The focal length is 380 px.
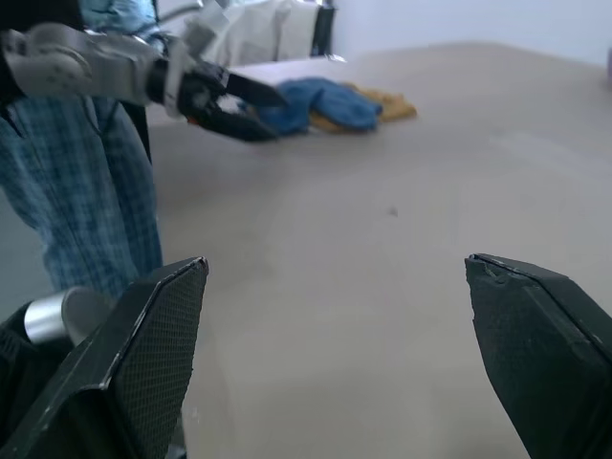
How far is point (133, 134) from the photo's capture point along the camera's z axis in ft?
2.654

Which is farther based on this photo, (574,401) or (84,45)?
(84,45)

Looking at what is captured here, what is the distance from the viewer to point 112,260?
2.654 feet

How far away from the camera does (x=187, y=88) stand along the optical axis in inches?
13.97

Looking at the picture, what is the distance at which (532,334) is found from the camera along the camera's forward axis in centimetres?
7.0

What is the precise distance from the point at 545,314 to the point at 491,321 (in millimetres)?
20

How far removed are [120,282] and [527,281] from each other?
899 millimetres

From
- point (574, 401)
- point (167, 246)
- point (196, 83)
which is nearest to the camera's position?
point (574, 401)

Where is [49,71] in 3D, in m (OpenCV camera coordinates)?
(-0.228, -0.142, 0.333)

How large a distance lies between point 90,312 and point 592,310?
17.34 inches

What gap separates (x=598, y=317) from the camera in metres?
0.064

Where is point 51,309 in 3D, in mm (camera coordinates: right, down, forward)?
(-254, 82, 375)

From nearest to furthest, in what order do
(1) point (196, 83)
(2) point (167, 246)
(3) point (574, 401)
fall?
(3) point (574, 401) → (2) point (167, 246) → (1) point (196, 83)

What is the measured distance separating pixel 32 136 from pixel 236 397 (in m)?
0.659

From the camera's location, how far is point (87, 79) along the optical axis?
34.6cm

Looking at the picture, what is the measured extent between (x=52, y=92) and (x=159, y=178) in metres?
0.123

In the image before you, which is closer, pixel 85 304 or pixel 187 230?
pixel 187 230

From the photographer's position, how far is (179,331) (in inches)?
3.14

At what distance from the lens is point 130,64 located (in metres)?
0.345

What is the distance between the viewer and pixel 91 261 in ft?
2.577

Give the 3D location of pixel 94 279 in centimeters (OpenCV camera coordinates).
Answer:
(-44.8, 10.9, 80.2)

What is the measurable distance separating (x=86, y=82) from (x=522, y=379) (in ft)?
1.324

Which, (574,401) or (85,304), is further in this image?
(85,304)
